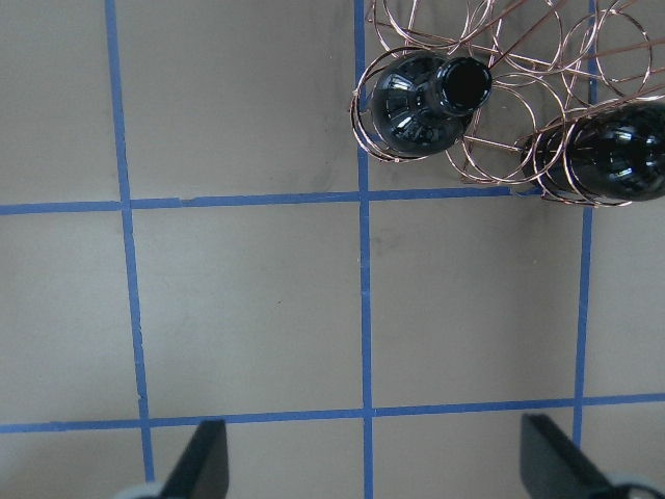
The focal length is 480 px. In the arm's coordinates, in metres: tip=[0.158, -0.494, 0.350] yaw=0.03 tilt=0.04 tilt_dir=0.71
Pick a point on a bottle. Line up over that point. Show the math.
Bottle: at (421, 120)
Where the gripper would land: (335, 276)
Offset right in the picture ≈ 0.054 m
Offset up in the picture ≈ 0.128 m
Picture right, in the arm's axes = (cos(yaw), sin(yaw)) = (cos(0.03), sin(0.03)) = (1.000, 0.030)
Picture up, in the arm's axes = (-sin(yaw), cos(yaw)) = (-0.030, 1.000)
Move = offset right · picture right + offset up · picture up = 0.054 · (1.000, 0.030) + 0.128 · (-0.030, 1.000) = (0.050, 0.130) m
New position = tip + move = (0.158, -0.494) + (0.050, 0.130) = (0.208, -0.364) m
Distance to move = √(0.050² + 0.130²) = 0.139 m
Lined up to begin with (within 0.02 m)? 0.139 ≥ 0.02, so no
